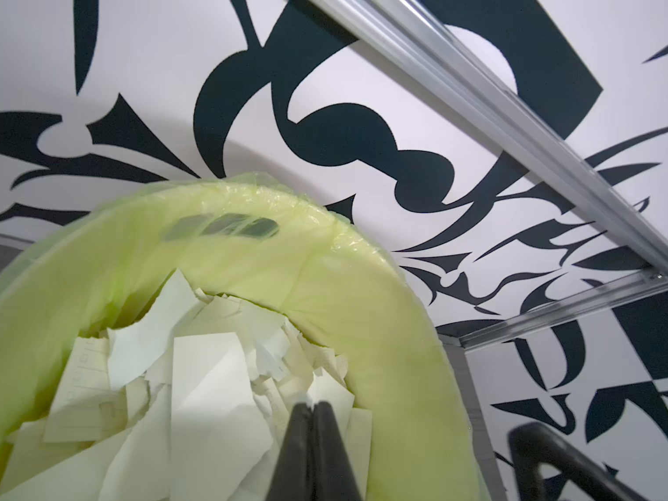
* **fingertip-to-green bag at (256, 244) lateral offset:** 0.040 meters to the left.
* **the green bag at (256, 244) forward distance from tips along the gripper's pointing direction:** 0.148 meters.
